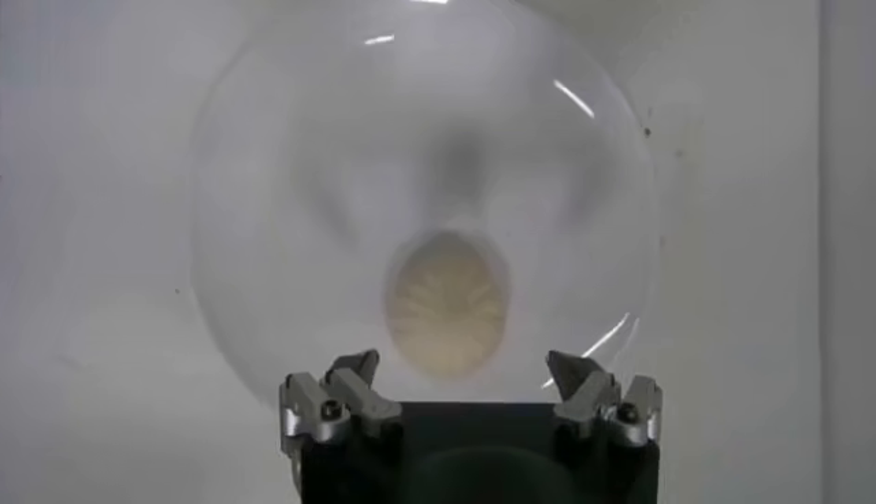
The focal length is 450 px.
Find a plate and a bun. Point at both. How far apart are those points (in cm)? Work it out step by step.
Plate: at (274, 206), depth ≈ 29.2 cm
Bun: at (448, 304), depth ≈ 30.8 cm
Gap in the image plane ≈ 13.1 cm
Depth gap = 30.8 − 29.2 = 1.6 cm
Total distance = √(gap in the image plane² + depth gap²) = √(13.1² + 1.6²) = 13.2 cm
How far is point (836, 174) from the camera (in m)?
0.346
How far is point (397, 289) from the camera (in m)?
0.305
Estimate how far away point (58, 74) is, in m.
0.285
